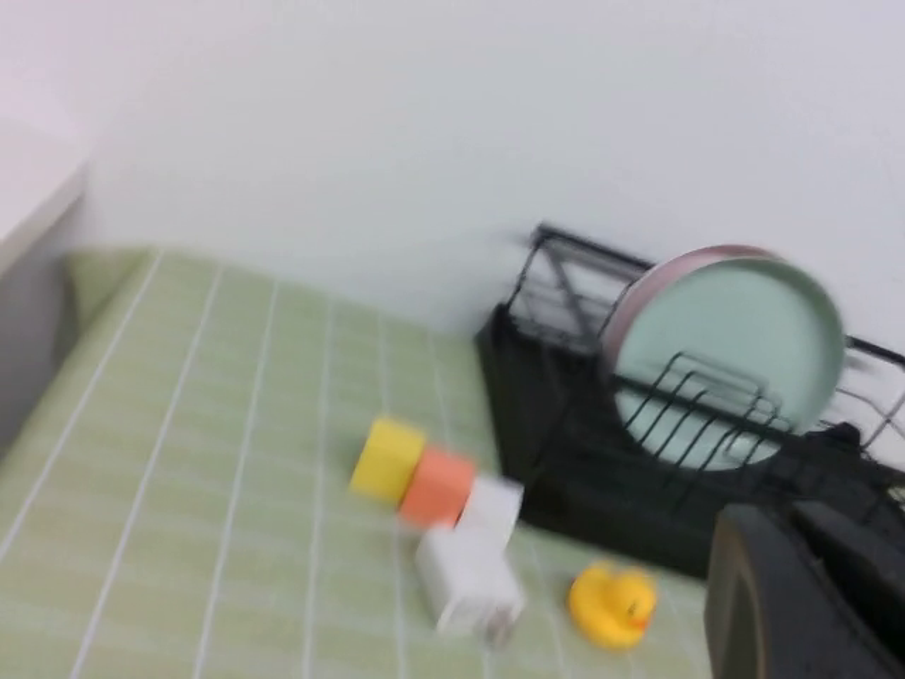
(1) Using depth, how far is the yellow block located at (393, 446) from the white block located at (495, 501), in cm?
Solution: 7.3 centimetres
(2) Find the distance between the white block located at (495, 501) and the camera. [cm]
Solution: 53.8 centimetres
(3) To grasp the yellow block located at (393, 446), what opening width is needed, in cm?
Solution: 3.4 centimetres
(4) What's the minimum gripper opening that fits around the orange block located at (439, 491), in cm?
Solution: 3.5 centimetres
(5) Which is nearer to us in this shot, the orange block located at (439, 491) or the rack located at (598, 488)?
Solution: the orange block
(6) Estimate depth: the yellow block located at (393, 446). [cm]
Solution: 53.4 centimetres
